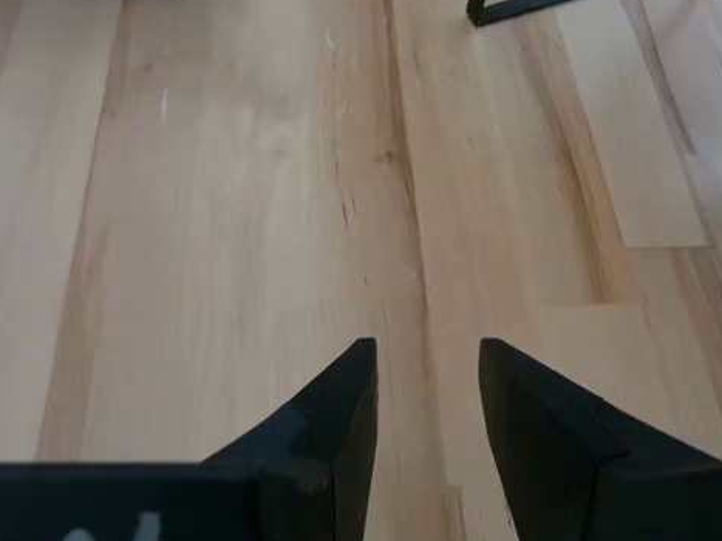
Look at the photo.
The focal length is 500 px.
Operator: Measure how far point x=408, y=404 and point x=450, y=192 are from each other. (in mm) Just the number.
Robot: 95
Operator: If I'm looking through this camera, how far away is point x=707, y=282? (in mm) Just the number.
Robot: 211
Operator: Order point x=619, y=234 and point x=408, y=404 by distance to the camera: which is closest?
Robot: point x=408, y=404
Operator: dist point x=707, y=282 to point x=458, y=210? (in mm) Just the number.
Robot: 114
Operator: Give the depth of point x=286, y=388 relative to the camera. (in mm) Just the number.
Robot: 184
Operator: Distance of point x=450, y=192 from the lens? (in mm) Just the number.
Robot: 222
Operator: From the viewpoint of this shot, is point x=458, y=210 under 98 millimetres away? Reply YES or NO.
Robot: NO
